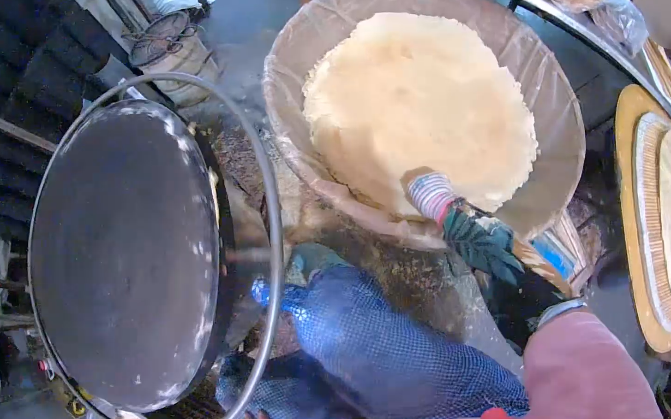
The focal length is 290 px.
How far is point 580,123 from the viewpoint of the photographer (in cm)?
47.1

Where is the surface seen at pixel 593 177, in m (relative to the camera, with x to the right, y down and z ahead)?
(1.146, -0.167, 0.867)

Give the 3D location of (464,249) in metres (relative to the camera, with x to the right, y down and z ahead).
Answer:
(0.185, 0.057, 0.375)

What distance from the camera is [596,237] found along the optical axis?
0.808m

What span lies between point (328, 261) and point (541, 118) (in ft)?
2.388

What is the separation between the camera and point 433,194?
497mm

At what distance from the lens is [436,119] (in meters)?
0.653

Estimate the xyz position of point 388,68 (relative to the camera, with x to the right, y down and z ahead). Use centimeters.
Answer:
(13.7, -38.0, 68.7)

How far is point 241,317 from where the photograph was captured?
56.8cm

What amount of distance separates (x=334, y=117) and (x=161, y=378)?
2.144 ft

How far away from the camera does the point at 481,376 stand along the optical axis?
0.314 meters

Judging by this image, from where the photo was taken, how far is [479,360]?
34.0 centimetres

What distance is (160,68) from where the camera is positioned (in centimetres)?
81.2

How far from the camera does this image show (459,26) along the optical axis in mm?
669
